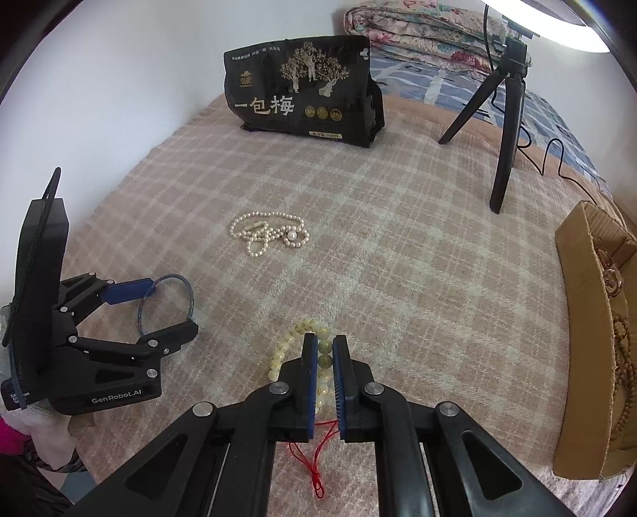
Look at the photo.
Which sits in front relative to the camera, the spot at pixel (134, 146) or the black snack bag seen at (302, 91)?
the black snack bag seen at (302, 91)

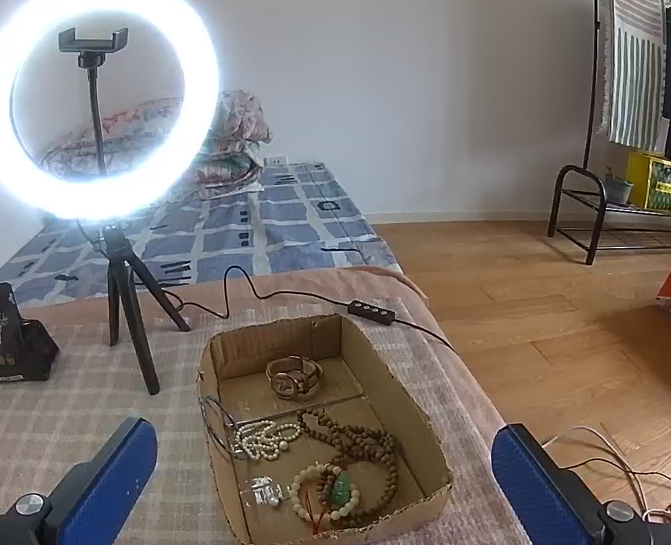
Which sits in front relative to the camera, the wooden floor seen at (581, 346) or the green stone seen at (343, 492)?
the green stone

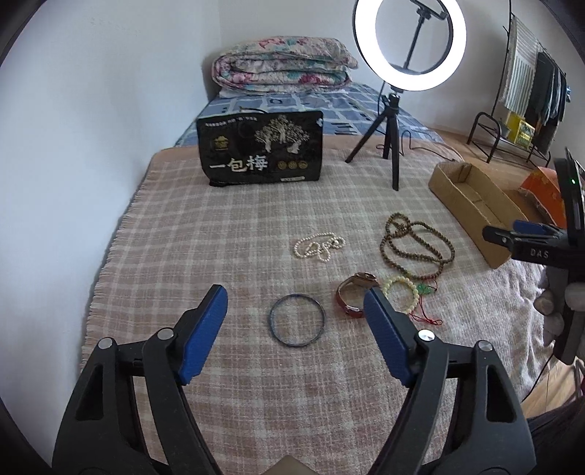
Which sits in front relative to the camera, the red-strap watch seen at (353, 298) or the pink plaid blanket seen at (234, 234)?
the red-strap watch

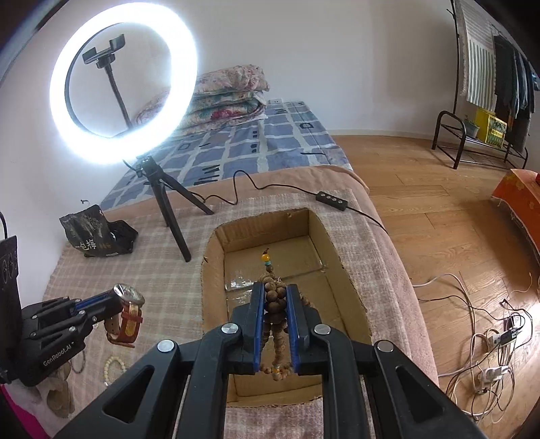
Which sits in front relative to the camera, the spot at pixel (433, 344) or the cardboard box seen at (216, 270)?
the cardboard box seen at (216, 270)

